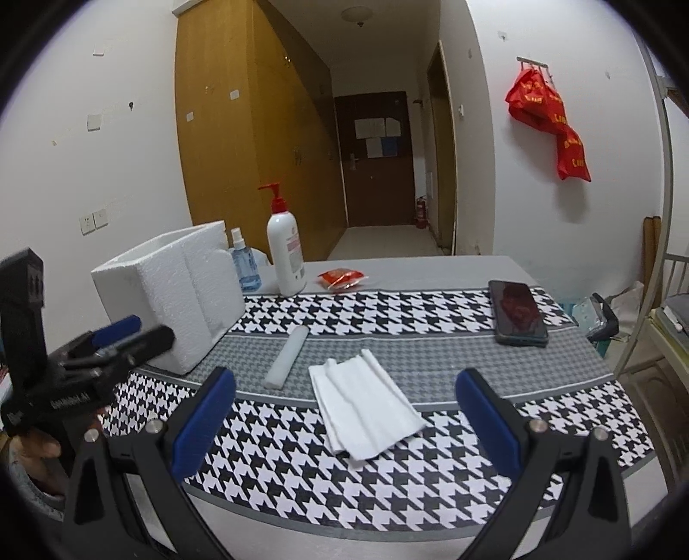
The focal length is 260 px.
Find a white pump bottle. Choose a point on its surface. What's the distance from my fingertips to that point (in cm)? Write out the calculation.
Where the fingertips would meet: pixel (347, 365), depth ≈ 12.9 cm
White pump bottle: pixel (287, 254), depth ≈ 43.7 cm
Ahead = object depth - fingertip depth = 43.7 - 12.9 = 30.8 cm
Right of the fingertips ≈ -9.9 cm
Down from the fingertips ≈ -10.1 cm
Total distance = √(ahead² + right² + down²) = √(30.8² + (-9.9)² + (-10.1)²) = 33.9 cm
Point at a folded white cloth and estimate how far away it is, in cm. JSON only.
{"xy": [364, 407], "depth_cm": 22.4}
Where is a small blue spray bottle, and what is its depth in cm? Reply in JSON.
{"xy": [243, 263], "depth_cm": 48.8}
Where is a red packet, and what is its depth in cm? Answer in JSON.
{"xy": [341, 279], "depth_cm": 45.3}
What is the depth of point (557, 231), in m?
1.081
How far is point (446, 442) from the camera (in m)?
0.189
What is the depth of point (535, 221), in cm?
109.5
